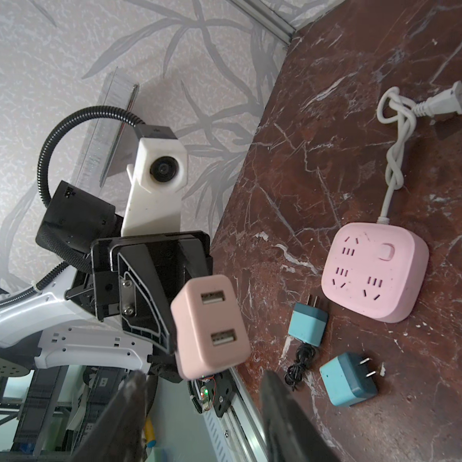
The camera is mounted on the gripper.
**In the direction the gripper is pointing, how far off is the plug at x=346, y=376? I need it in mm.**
126 millimeters from the fingertips.

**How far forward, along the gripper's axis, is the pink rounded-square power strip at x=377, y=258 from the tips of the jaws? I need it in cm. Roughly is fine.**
18 centimeters in the pointing direction.

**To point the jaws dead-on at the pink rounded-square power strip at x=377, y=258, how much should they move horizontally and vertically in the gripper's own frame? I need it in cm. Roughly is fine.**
The sideways and vertical offset from the gripper's axis to the pink rounded-square power strip at x=377, y=258 is 20 centimeters to the right and 7 centimeters down.

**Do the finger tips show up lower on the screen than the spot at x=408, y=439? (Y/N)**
N.

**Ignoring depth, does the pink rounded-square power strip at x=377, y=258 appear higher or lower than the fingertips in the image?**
The pink rounded-square power strip at x=377, y=258 is higher in the image.

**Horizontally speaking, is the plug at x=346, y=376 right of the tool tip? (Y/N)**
Y

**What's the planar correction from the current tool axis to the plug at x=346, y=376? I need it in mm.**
The sideways and vertical offset from the gripper's axis to the plug at x=346, y=376 is 164 millimeters to the right and 173 millimeters down.

